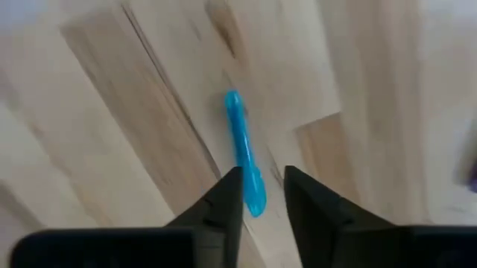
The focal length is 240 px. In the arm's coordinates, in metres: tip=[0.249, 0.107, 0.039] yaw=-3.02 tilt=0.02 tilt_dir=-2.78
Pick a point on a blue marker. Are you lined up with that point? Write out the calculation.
Blue marker: at (244, 152)
Going straight down, the gripper lands at: (256, 135)
Offset right in the image ≈ -0.007 m
Offset up in the image ≈ -0.009 m
Image right, in the arm's axes = (cos(yaw), sin(yaw)) = (cos(-3.02), sin(-3.02)) = (-0.993, -0.121)
Image up, in the arm's axes = (-sin(yaw), cos(yaw)) = (0.121, -0.993)
Move = offset right × image right + offset up × image up = -0.007 × (-0.993, -0.121) + (-0.009) × (0.121, -0.993) = (0.006, 0.010) m
Target = tip + move = (0.249, 0.107) + (0.006, 0.010) = (0.255, 0.117) m
Length of the move = √(0.006² + 0.010²) = 0.012 m
Lined up (within 0.02 m)? 0.012 < 0.02, so yes
